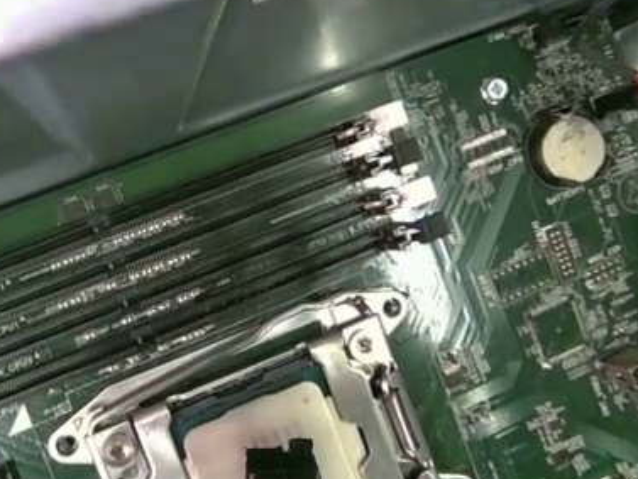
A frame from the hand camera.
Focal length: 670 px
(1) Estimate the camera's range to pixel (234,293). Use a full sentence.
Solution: The estimated depth of pixel (234,293) from the camera is 7.0 inches.
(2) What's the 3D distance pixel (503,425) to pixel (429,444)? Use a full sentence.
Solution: Between pixel (503,425) and pixel (429,444), the distance is 0.9 inches.
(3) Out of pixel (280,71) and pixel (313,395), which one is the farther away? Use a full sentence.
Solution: Between pixel (313,395) and pixel (280,71), the one that lies farther from the camera is pixel (313,395).
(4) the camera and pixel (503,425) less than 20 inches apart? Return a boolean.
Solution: true
